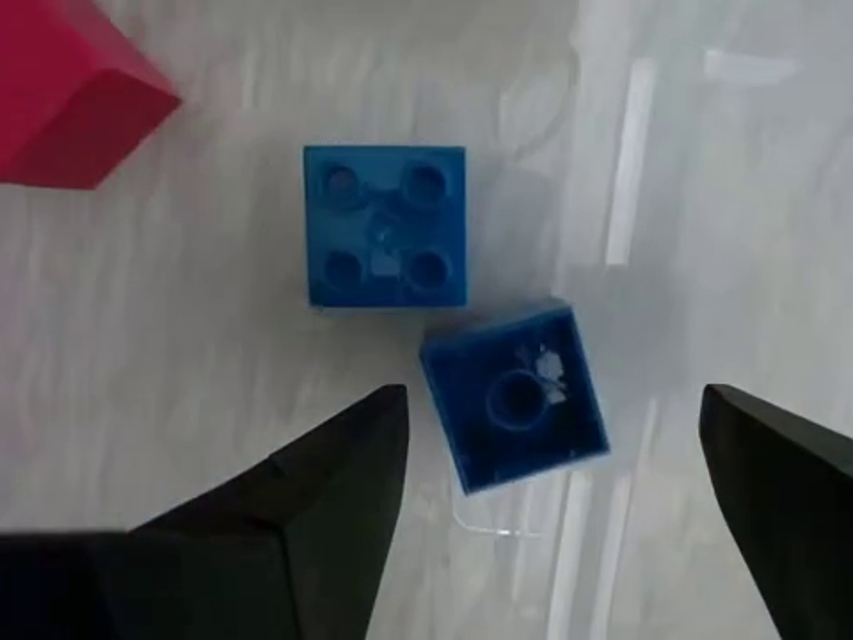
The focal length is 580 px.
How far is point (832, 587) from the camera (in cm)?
7.2
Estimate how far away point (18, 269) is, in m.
0.135
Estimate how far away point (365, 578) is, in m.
0.084
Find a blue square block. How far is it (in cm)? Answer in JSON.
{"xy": [384, 192], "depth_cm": 11.5}
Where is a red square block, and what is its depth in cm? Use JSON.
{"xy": [50, 96], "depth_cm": 10.2}
